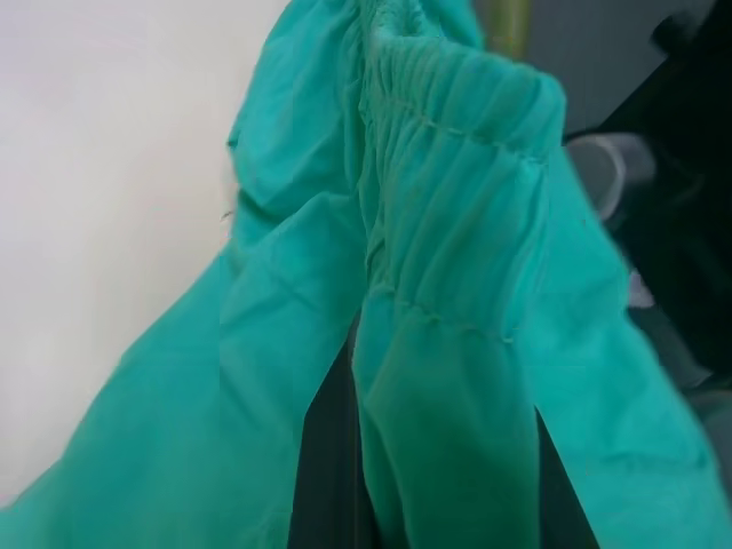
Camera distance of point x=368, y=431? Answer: Roughly 6.3 cm
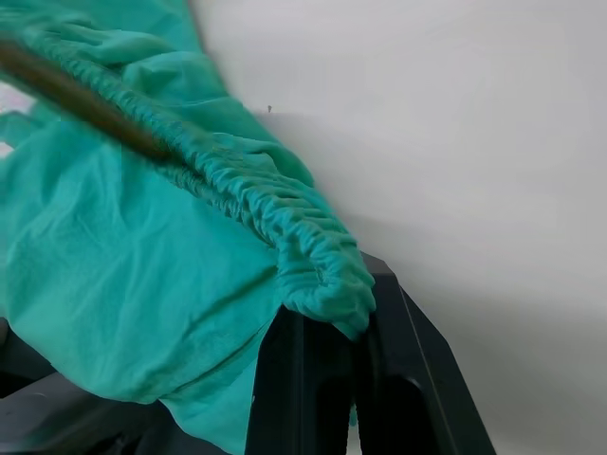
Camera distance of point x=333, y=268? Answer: Roughly 6.6 cm
